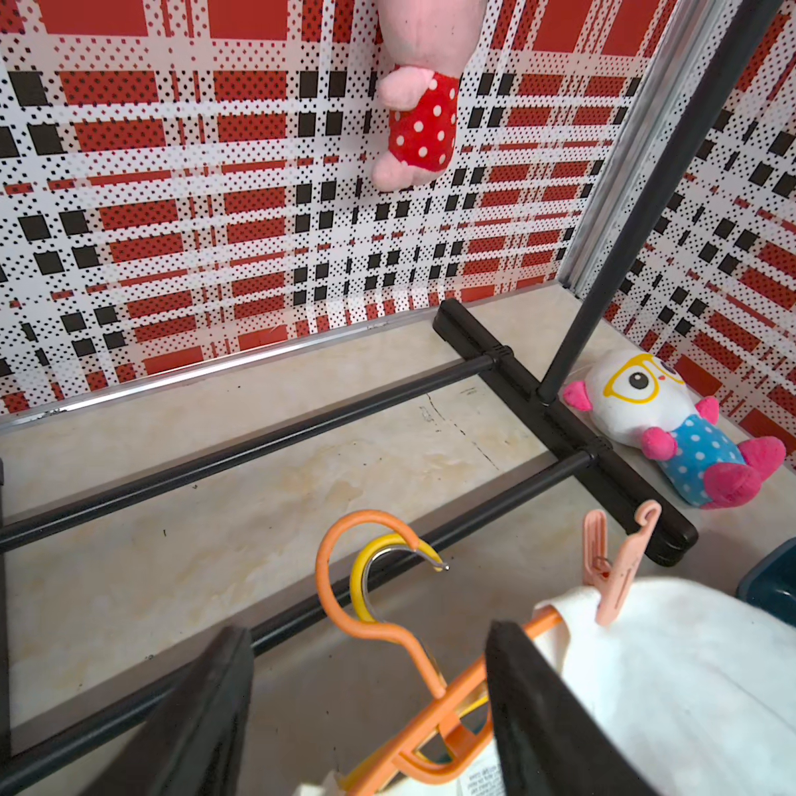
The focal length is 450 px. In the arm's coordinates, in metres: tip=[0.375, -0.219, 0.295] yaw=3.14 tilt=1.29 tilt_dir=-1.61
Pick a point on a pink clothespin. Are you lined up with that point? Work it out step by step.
Pink clothespin: at (609, 576)
Spot straight below the gripper: below the picture
Error right in the picture ≈ 0.148 m
Error up in the picture ≈ 0.078 m
Picture right, in the arm's axes = (cos(yaw), sin(yaw)) = (cos(3.14), sin(3.14)) = (-1.000, 0.002)
Picture up, in the arm's axes = (-sin(yaw), cos(yaw)) = (-0.002, -1.000)
Move = error right * picture right + error up * picture up = 0.148 * (-1.000, 0.002) + 0.078 * (-0.002, -1.000) = (-0.148, -0.078) m
New position = tip + move = (0.375, -0.219) + (-0.148, -0.078) = (0.227, -0.297) m
Distance to move = sqrt((-0.148)^2 + (-0.078)^2) = 0.167 m
Lined up (within 0.02 m)? 0.167 >= 0.02, so no
